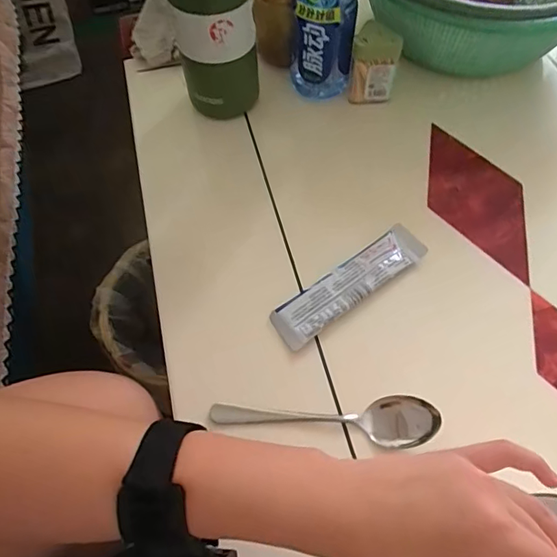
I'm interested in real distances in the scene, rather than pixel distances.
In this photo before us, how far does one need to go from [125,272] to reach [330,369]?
15.01 inches

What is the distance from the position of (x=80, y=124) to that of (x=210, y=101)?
842 millimetres

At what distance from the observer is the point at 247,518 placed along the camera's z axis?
0.255 metres

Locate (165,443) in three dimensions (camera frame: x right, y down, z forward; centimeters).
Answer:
(-6.4, 9.2, 27.7)

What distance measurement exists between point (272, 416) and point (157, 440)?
12.3cm

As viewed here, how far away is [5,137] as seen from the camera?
71.6 centimetres

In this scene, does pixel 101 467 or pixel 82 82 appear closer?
pixel 101 467

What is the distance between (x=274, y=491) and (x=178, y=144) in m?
0.395

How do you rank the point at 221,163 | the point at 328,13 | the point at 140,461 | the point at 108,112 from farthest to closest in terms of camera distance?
the point at 108,112
the point at 221,163
the point at 328,13
the point at 140,461

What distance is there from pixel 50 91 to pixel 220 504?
1283mm

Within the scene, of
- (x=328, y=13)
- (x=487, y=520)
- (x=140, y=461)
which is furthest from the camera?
(x=328, y=13)

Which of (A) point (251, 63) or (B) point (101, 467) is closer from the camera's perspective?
(B) point (101, 467)

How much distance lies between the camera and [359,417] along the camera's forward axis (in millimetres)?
370

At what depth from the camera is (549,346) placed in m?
0.400

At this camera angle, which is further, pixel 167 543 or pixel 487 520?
pixel 167 543

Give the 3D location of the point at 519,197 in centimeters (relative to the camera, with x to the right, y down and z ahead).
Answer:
(24.2, -8.2, 47.3)

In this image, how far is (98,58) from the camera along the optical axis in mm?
1228

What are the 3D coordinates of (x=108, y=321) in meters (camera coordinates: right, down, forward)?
(-0.222, 0.054, 0.634)

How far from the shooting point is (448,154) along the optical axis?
19.87 inches

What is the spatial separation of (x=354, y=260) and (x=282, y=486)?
0.226 m

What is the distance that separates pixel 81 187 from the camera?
43.59 inches

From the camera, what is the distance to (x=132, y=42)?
0.568m

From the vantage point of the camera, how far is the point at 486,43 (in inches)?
19.00
